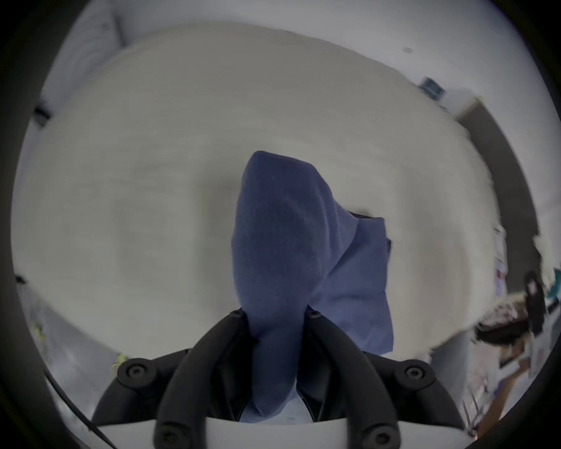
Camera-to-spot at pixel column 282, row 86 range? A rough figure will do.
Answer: ~27 centimeters
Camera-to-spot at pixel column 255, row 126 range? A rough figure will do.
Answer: ~23 centimeters
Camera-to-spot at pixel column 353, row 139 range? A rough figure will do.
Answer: ~27 centimeters
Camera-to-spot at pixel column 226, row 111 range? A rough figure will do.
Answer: ~23 centimeters
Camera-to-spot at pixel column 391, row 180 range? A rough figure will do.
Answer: ~27 centimeters
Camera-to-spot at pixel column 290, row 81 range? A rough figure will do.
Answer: ~29 centimeters
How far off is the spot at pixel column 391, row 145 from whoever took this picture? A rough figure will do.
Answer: ~30 centimeters
